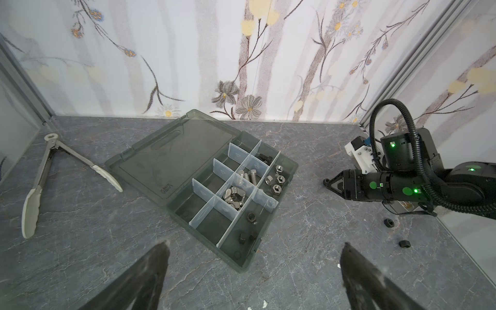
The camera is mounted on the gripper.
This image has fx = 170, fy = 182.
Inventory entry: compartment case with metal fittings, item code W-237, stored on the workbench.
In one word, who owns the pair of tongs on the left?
Unknown
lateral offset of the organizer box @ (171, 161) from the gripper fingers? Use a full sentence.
Compared with the fingertips, the organizer box @ (171, 161) sits off to the side by 214 mm left.
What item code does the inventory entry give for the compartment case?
The item code given for the compartment case is W-237.
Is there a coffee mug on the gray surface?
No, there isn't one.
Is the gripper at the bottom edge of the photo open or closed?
The gripper is open, with a wide gap between its two fingers.
